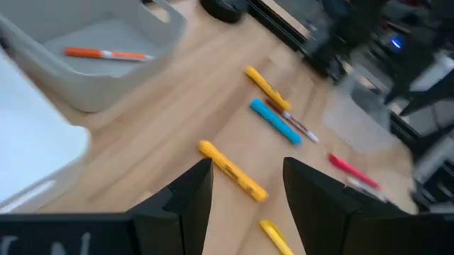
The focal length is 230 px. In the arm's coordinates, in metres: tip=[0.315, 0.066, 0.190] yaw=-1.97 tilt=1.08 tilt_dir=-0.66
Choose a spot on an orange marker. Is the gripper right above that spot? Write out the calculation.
Orange marker: pixel (106, 52)
Spot straight below the gripper: (159, 246)
Offset right in the picture ≈ -0.130 m
Offset up in the picture ≈ 0.242 m
Picture right, in the arm's axes = (cos(yaw), sin(yaw)) = (cos(-1.97), sin(-1.97)) = (-0.389, -0.921)
Picture up, in the arm's axes = (-sin(yaw), cos(yaw)) = (0.921, -0.389)
Move = offset right × picture right + offset up × picture up = -0.130 × (-0.389, -0.921) + 0.242 × (0.921, -0.389) = (0.273, 0.026) m
New position = tip + move = (0.315, 0.066) + (0.273, 0.026) = (0.588, 0.092) m
Length of the move = √(0.273² + 0.026²) = 0.274 m
Lined up (within 0.02 m)? 0.274 ≥ 0.02, so no
